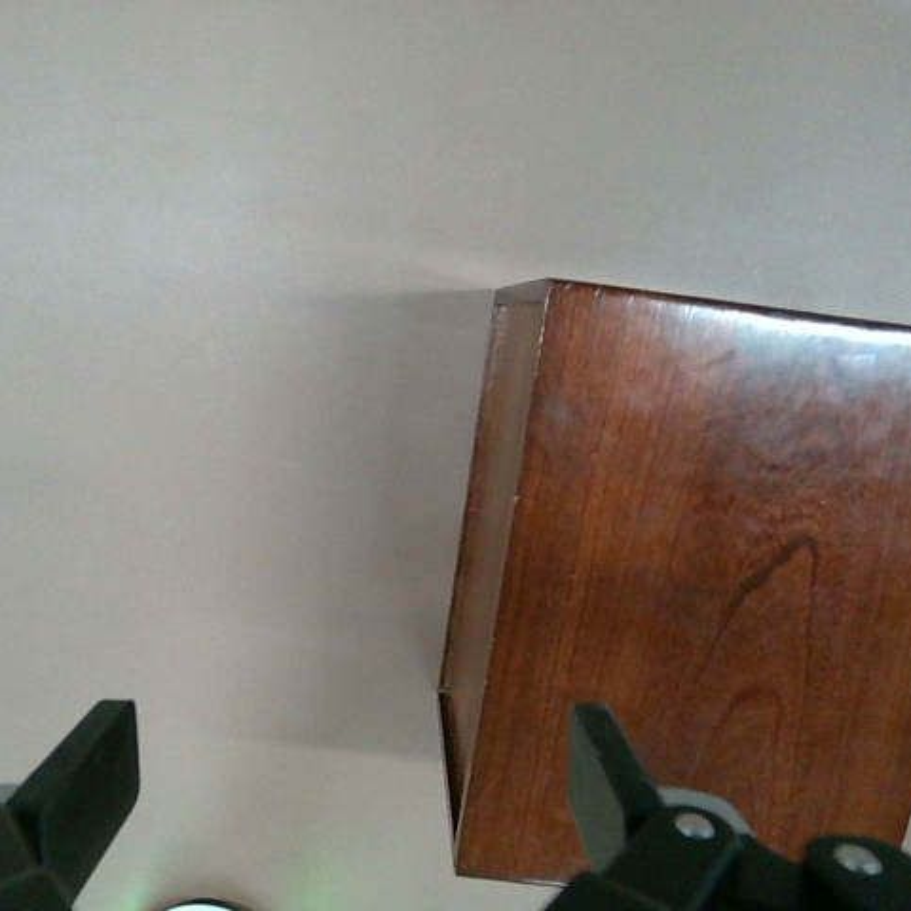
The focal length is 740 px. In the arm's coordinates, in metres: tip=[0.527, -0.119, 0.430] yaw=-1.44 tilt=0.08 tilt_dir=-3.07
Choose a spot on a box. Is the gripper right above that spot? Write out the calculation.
Box: pixel (737, 570)
Going straight down, the gripper lands at: (388, 451)
Gap right in the image: about 0.191 m
Gap up in the image: about -0.036 m
Image right, in the arm's axes = (cos(yaw), sin(yaw)) = (cos(-1.44), sin(-1.44)) = (0.130, -0.991)
Image up, in the arm's axes = (-sin(yaw), cos(yaw)) = (0.991, 0.130)
Move = gap right * image right + gap up * image up = 0.191 * (0.130, -0.991) + (-0.036) * (0.991, 0.130) = (-0.011, -0.194) m
Target = tip + move = (0.527, -0.119) + (-0.011, -0.194) = (0.516, -0.313) m
Distance to move = sqrt((-0.011)^2 + (-0.194)^2) = 0.194 m
Lined up (within 0.02 m)? 0.194 >= 0.02, so no
